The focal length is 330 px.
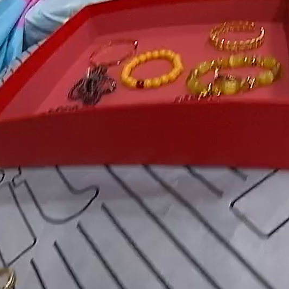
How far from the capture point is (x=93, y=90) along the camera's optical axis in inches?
11.65

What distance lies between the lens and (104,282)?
16.1 centimetres

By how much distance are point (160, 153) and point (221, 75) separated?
10.3cm

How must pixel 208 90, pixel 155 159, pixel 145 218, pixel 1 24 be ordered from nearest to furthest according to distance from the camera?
pixel 145 218, pixel 155 159, pixel 208 90, pixel 1 24

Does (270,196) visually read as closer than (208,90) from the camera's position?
Yes

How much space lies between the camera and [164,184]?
0.199m

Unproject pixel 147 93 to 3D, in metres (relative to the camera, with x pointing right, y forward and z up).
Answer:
(0.002, 0.282, 0.043)

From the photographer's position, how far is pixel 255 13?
0.343 m

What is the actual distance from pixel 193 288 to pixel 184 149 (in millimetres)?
80

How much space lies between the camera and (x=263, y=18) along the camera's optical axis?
0.345 m

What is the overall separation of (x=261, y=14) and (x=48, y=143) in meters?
0.271

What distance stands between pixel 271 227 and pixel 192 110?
7.3cm

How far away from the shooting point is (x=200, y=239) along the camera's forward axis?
0.165 meters

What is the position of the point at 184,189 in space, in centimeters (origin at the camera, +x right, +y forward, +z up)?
(2.3, 19.3, -2.6)

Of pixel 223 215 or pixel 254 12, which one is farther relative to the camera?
pixel 254 12

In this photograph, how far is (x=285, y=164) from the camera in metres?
0.179

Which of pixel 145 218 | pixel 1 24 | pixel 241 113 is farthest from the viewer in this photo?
pixel 1 24

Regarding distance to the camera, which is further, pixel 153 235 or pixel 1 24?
pixel 1 24

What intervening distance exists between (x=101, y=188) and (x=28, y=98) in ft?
0.471

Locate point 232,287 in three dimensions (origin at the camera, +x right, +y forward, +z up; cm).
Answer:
(4.2, 14.2, -6.6)

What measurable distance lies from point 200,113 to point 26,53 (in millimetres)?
384

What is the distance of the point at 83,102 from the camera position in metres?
0.299

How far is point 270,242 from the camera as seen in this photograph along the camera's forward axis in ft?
0.505
